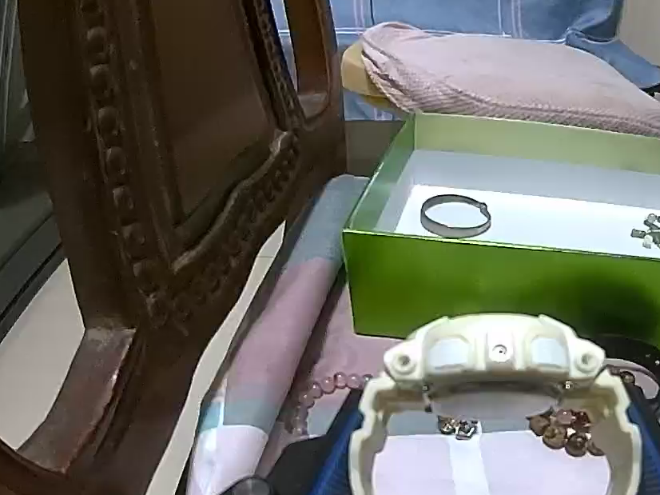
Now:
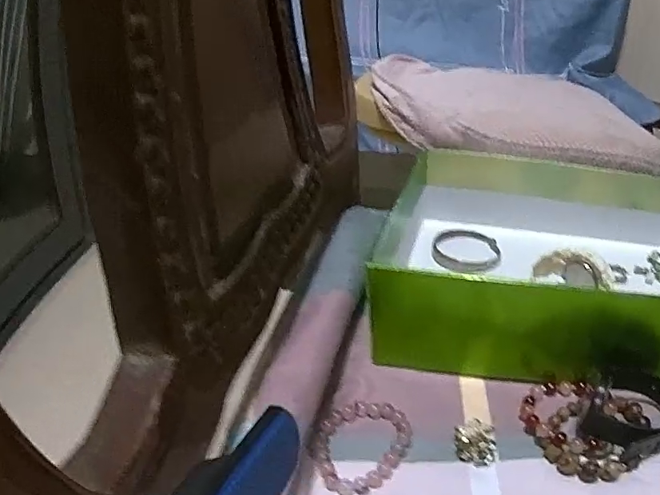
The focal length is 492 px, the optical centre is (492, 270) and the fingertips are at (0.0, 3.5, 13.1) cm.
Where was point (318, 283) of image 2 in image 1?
[298, 252]
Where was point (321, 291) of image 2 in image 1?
[301, 260]
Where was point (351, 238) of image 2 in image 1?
[335, 207]
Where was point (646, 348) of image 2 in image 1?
[640, 314]
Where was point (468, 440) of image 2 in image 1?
[450, 412]
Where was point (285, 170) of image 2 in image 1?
[260, 138]
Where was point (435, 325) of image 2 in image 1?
[419, 292]
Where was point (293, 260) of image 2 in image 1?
[268, 228]
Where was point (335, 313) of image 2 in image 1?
[315, 282]
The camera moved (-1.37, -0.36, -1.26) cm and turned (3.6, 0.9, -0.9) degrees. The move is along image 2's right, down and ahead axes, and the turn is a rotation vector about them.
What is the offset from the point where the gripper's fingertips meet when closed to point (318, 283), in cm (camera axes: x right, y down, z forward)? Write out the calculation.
Same point in image 1: (298, 252)
Lens distortion: too large to triangulate
Depth ≈ 30.2 cm
Right of the camera ≈ -11.2 cm
Down from the camera ≈ 0.9 cm
From the fingertips = (right, down, depth) − fingertips = (-11.2, 0.9, 30.2) − (0.0, 3.5, 13.1) = (-11.2, -2.6, 17.1) cm
Between the fingers? no
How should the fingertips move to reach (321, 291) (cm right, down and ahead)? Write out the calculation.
Same point in image 1: (301, 260)
Lens distortion: too large to triangulate
Depth ≈ 29.4 cm
Right of the camera ≈ -10.7 cm
Down from the camera ≈ 1.3 cm
From the fingertips = (right, down, depth) − fingertips = (-10.7, 1.3, 29.4) − (0.0, 3.5, 13.1) = (-10.7, -2.2, 16.3) cm
Between the fingers? no
